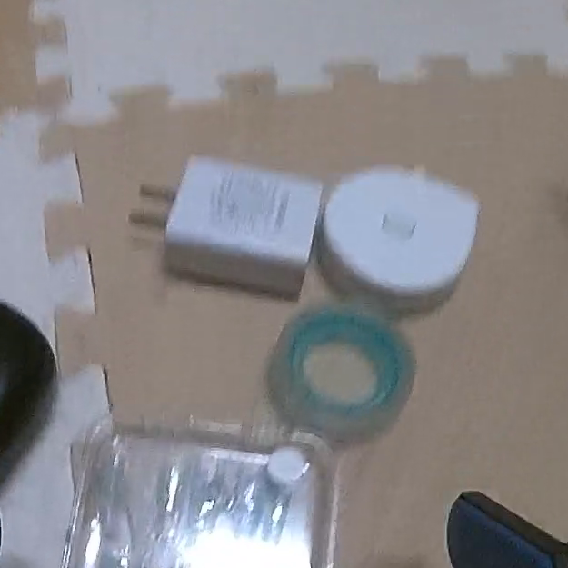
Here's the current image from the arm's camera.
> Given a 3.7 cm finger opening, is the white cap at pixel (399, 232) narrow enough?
No
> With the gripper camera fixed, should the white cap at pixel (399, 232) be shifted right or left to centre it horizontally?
Left
